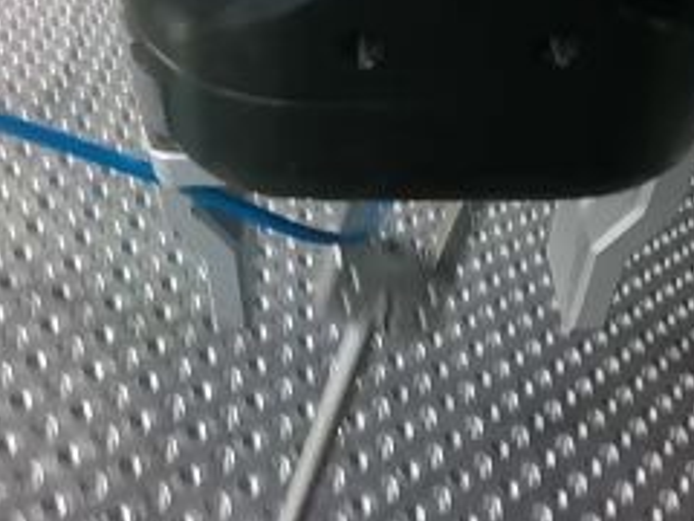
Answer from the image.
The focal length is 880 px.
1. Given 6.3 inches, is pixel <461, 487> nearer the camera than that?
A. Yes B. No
B.
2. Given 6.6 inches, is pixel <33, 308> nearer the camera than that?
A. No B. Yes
A.
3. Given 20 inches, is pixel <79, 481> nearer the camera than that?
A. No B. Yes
B.
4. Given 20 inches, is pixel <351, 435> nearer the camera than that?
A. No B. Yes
B.
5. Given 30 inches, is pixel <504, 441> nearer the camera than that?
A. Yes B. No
A.
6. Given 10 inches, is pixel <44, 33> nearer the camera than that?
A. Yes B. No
B.
